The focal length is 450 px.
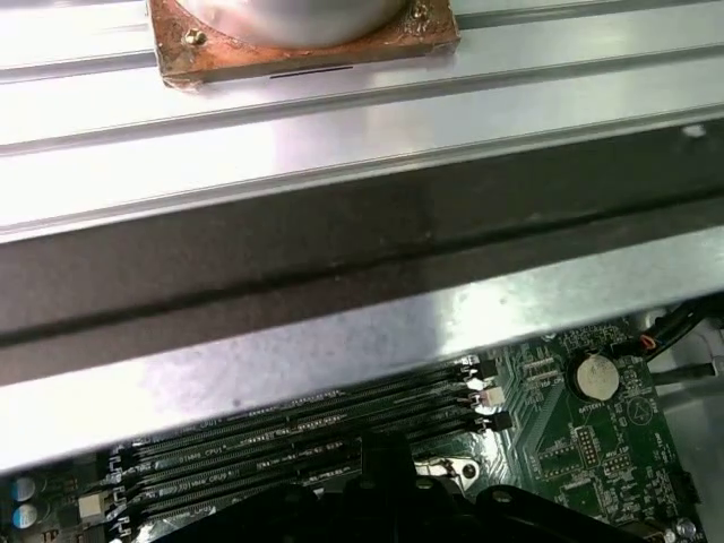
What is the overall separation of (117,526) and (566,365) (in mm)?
187

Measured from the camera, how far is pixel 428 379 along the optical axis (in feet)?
0.62

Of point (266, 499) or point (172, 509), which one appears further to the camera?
point (172, 509)

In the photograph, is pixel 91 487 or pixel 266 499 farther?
pixel 91 487

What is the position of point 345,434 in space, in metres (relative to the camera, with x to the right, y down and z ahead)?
(-0.006, 0.063, 0.179)

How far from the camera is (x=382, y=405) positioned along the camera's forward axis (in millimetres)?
184

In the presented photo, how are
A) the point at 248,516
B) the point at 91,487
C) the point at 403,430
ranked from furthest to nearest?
the point at 403,430
the point at 91,487
the point at 248,516

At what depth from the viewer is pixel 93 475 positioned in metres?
0.15

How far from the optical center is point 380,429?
0.18 m

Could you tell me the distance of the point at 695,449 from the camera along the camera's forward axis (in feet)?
0.70

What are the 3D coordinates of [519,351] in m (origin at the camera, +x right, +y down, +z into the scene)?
(0.071, 0.033, 0.198)

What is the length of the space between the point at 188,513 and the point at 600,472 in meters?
0.17

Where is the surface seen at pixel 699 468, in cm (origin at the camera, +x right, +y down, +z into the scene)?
(16.2, 9.2, 21.2)

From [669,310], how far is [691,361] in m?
0.03

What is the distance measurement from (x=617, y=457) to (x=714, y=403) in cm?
7.1

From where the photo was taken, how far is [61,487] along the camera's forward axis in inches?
6.45

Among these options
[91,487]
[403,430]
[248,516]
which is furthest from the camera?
[403,430]

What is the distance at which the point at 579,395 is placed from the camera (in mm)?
195

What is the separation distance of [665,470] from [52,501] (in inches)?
9.84

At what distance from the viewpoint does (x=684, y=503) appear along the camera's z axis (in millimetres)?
193

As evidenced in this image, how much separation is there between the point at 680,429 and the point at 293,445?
0.19 metres

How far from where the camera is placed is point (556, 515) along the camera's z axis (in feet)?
0.32
